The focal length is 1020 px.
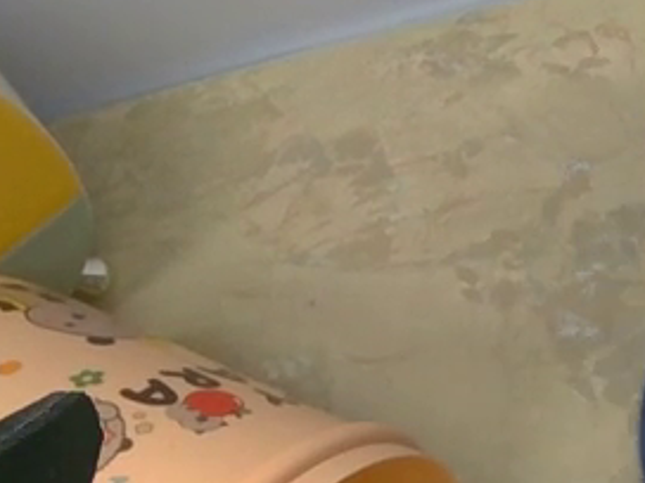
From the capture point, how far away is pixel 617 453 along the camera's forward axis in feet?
1.645

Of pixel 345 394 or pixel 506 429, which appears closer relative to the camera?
pixel 506 429

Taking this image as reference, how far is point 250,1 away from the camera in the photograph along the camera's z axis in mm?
676

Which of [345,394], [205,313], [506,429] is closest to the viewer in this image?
[506,429]

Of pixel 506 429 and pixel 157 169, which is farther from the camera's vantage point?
pixel 157 169

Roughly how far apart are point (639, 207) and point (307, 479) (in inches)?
12.43

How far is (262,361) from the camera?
23.24 inches

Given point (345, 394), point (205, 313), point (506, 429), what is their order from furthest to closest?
1. point (205, 313)
2. point (345, 394)
3. point (506, 429)

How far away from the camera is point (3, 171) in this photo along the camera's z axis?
20.62 inches

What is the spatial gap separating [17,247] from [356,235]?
7.41 inches

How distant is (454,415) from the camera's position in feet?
1.770

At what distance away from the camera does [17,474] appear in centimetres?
12.2

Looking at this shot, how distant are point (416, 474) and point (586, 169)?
0.262 m

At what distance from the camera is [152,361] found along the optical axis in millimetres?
398

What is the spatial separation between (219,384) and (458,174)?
0.269 m

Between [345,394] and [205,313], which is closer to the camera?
[345,394]

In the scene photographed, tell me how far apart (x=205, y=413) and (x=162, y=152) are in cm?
35.5

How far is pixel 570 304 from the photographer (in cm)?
54.9

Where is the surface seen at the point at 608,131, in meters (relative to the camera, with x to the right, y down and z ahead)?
(0.172, -0.066, 0.596)

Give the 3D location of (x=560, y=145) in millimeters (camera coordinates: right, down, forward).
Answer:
(144, -57, 601)

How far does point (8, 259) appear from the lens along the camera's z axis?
1.836ft

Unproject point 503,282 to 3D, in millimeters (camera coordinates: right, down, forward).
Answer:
(103, 23, 568)

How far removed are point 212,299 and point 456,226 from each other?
0.499 feet
